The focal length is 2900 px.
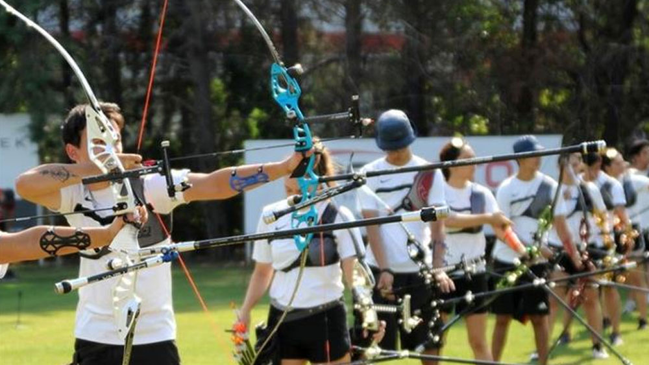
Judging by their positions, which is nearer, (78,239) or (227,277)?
(78,239)

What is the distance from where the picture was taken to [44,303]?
30687 mm

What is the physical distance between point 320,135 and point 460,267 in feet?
87.4

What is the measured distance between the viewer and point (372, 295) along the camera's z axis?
49.5 feet

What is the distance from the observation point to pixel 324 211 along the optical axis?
44.1ft

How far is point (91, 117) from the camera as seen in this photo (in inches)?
387

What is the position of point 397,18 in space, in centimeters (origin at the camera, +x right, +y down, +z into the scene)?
(111, -250, 4412)

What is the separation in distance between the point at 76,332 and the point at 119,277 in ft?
2.74

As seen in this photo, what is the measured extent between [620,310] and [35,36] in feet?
70.6

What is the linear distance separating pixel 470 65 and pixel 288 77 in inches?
1321

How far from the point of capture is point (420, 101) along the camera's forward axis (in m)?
44.7

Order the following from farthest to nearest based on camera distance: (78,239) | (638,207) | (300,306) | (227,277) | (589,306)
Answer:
1. (227,277)
2. (638,207)
3. (589,306)
4. (300,306)
5. (78,239)

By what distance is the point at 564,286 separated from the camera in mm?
19062

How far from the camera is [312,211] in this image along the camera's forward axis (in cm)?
1206

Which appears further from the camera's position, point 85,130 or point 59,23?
point 59,23

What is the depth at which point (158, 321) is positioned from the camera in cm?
1063

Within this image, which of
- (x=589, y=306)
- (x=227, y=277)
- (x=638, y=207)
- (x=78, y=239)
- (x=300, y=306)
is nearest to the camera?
(x=78, y=239)

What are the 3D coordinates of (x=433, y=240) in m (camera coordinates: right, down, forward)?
(0.60, 0.32, 15.88)

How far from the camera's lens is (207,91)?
45.9 metres

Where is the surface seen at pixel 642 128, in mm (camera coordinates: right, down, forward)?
(4680, -793, 42656)

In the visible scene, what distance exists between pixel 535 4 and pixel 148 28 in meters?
6.12

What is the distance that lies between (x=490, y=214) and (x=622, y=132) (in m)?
24.9

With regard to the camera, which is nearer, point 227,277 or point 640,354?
point 640,354
